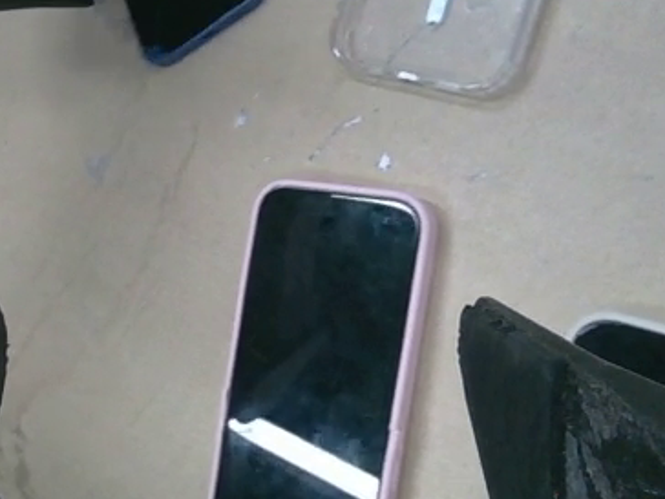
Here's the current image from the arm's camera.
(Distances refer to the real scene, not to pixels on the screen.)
measured distance the spot at pixel (322, 79) to the spot at pixel (457, 297): 10.4 centimeters
camera depth of the spot at pixel (457, 297): 29.0 centimeters
depth reading for the spot at pixel (315, 344): 30.2 centimeters
closest between the spot at pixel (534, 333) and the spot at pixel (322, 79): the spot at pixel (534, 333)
depth of the spot at pixel (262, 200): 31.7 centimeters
straight-line distance the spot at pixel (441, 300) to the spot at pixel (534, 333): 16.7 centimeters
